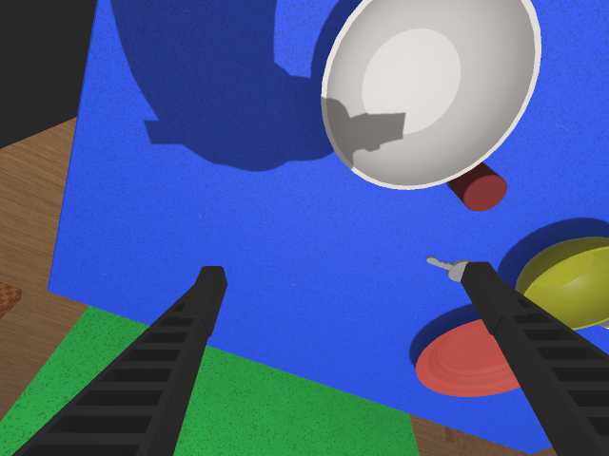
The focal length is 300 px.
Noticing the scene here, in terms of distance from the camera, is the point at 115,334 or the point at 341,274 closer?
the point at 341,274

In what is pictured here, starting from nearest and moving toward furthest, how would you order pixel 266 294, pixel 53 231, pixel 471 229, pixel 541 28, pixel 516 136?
pixel 541 28
pixel 516 136
pixel 471 229
pixel 266 294
pixel 53 231

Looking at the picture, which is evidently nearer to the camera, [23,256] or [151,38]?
[151,38]

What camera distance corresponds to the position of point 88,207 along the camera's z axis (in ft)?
0.845

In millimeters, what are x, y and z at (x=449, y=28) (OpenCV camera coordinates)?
(85, -117, 177)

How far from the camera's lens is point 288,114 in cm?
21.2

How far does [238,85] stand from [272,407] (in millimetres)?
635

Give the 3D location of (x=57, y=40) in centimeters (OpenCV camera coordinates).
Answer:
(-35.1, -26.7, 42.9)

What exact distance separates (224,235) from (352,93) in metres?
0.159

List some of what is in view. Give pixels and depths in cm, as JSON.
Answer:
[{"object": "key", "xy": [450, 267], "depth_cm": 28.7}, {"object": "cylinder", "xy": [480, 188], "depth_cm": 21.2}, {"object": "plate", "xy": [465, 364], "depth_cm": 37.7}, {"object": "bowl", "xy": [428, 86], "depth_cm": 19.7}]

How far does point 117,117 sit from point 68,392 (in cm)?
48.7

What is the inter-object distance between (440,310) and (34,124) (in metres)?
0.634

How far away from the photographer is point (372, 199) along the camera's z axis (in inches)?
9.86

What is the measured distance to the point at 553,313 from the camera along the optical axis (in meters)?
0.295

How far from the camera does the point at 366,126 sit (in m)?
0.209

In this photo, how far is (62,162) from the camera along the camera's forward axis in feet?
3.065

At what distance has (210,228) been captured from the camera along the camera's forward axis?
269mm

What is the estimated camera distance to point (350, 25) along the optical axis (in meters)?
0.153
